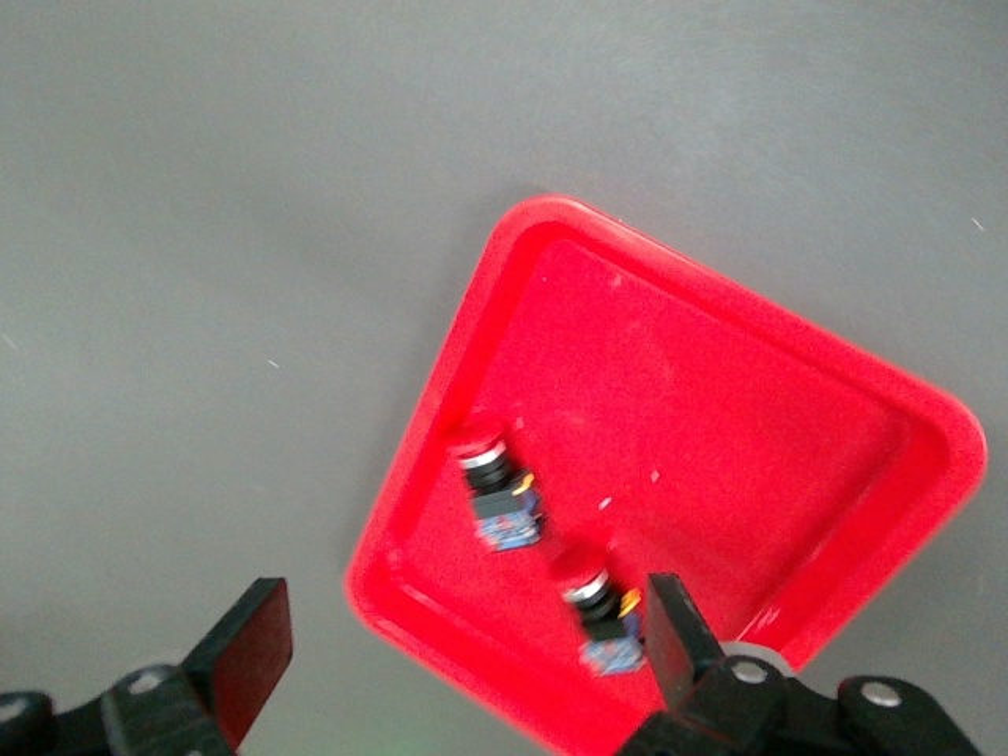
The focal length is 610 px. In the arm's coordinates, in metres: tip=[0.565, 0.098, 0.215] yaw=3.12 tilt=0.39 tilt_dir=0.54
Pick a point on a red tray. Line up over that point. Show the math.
Red tray: at (701, 433)
Going straight down, the gripper lands at: (611, 389)
Gap right in the picture ≈ 0.053 m
Gap up in the picture ≈ -0.023 m
Picture right, in the arm's axes = (cos(yaw), sin(yaw)) = (cos(3.12), sin(3.12)) = (-1.000, 0.022)
Picture up, in the arm's axes = (-sin(yaw), cos(yaw)) = (-0.022, -1.000)
Move = gap right * picture right + gap up * picture up = 0.053 * (-1.000, 0.022) + (-0.023) * (-0.022, -1.000) = (-0.052, 0.024) m
Target = tip + move = (0.565, 0.098) + (-0.052, 0.024) = (0.513, 0.122) m
Distance to move = sqrt((-0.052)^2 + 0.024^2) = 0.057 m
Lined up before moving (within 0.02 m)? 0.057 >= 0.02, so no
